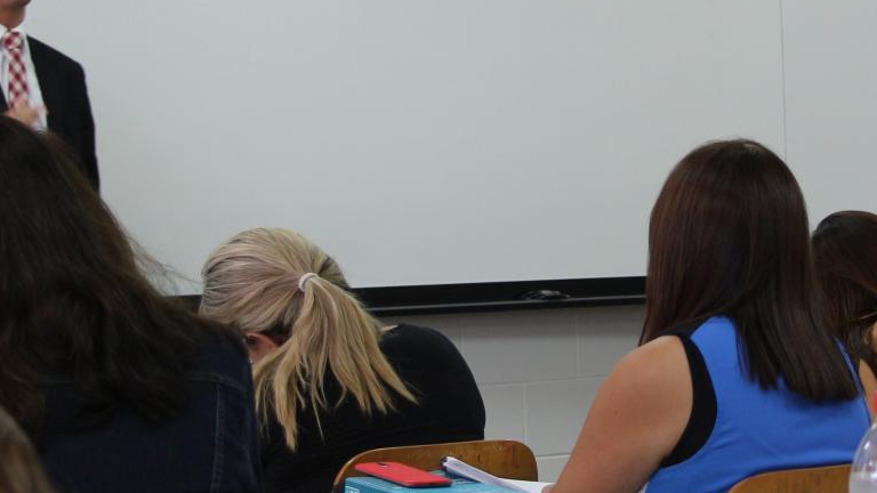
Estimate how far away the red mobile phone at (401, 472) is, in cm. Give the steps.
Opposite edges: (353, 463), (447, 486)
Physical span across the view: about 15.0 cm
Apparent span = sqrt((447 - 353)^2 + (486 - 463)^2) = 97 px
Focal length: about 1890 px
Depth = focal length * physical span / apparent span = 1890 * 15.0 / 97 = 292.3 cm
